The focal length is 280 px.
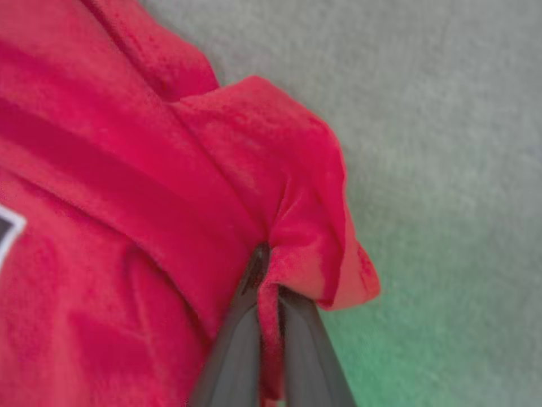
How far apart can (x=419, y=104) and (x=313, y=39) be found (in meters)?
0.055

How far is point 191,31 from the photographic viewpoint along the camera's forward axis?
0.115 m

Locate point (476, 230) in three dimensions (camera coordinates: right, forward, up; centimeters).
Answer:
(9.2, 12.4, -1.2)

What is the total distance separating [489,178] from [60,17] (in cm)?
18.3

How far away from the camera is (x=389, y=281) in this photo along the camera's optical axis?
0.120m

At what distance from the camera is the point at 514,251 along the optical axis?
0.126 metres

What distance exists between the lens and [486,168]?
126 millimetres

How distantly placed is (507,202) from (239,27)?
143 millimetres

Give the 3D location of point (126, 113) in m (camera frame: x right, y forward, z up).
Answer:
(-0.046, 0.088, 0.029)

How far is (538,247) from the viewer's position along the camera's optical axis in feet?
0.420

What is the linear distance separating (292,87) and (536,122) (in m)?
0.119

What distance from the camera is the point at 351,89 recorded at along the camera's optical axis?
121 millimetres

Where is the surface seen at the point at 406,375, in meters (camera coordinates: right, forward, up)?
(0.059, 0.121, -0.075)

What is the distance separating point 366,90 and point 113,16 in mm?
103

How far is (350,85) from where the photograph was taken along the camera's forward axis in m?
0.121

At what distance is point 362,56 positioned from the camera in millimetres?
122

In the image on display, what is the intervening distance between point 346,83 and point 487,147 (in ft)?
0.236

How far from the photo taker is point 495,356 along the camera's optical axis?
0.125 m
